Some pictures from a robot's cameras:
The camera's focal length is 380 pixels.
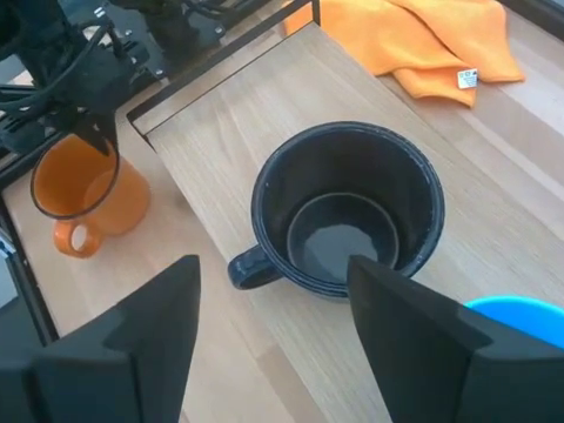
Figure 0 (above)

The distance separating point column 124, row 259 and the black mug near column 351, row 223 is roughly 12 in.
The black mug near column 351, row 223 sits 11 in from the camera.
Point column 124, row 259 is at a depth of 19 in.
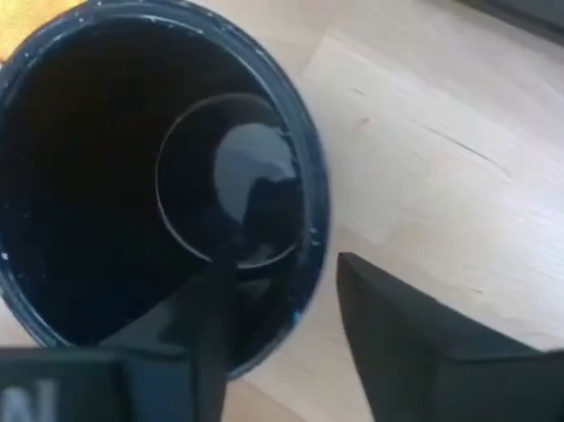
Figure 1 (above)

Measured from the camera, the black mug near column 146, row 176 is 6 in away.
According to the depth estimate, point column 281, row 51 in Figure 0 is 15 in from the camera.
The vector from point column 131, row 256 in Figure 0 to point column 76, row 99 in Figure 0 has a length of 8 in.
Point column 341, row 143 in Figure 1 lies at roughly 7 in from the camera.
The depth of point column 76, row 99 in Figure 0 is 13 in.
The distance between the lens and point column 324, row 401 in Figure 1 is 7 in.
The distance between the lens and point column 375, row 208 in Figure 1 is 7 in.
